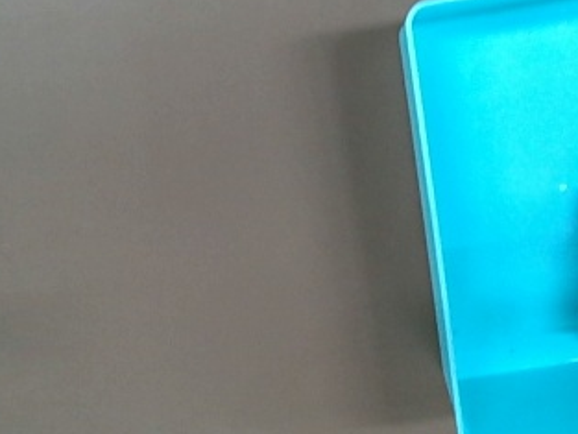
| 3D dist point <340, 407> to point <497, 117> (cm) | 26.6 |
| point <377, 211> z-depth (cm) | 56.3 |
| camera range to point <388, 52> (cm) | 53.6 |
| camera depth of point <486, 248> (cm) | 56.1 |
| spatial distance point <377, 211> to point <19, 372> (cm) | 32.0 |
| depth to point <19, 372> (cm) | 58.5 |
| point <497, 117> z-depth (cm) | 54.4 |
